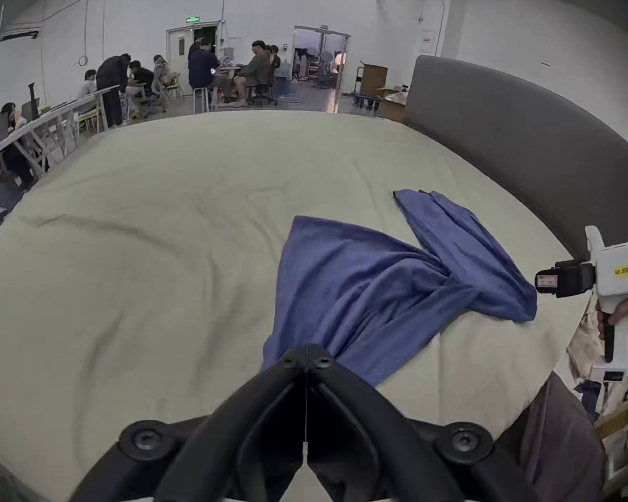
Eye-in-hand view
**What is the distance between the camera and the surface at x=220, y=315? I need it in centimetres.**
24.8 centimetres

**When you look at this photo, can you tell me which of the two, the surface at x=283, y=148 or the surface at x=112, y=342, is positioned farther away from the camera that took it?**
the surface at x=283, y=148

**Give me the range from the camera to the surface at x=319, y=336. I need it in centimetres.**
24.4 centimetres

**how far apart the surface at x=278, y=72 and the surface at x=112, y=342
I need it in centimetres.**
627.0 centimetres

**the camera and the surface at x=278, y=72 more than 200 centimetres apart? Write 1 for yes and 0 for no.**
1

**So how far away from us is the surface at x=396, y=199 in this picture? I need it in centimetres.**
49.7 centimetres

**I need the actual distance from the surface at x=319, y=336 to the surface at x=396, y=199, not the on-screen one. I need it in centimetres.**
37.8 centimetres

